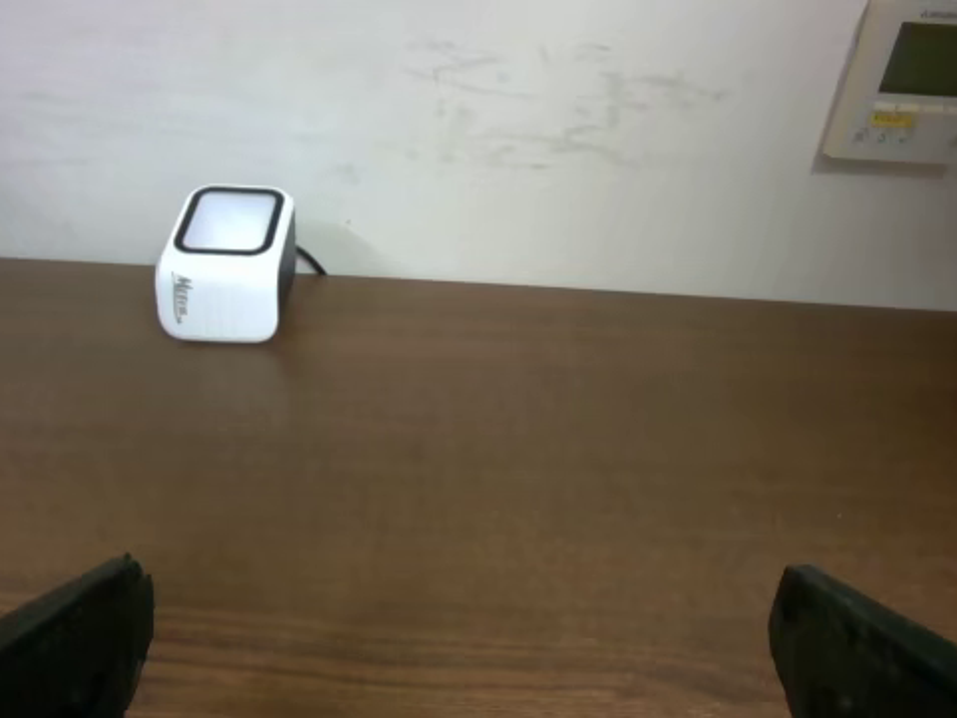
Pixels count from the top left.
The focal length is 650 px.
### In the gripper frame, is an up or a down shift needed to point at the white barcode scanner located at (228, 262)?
down

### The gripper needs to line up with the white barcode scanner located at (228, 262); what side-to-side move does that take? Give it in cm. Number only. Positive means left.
+17.3

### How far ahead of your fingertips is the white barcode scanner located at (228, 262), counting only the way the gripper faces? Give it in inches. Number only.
15.4

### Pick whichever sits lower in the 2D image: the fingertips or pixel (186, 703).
pixel (186, 703)

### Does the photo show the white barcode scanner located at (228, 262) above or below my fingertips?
above

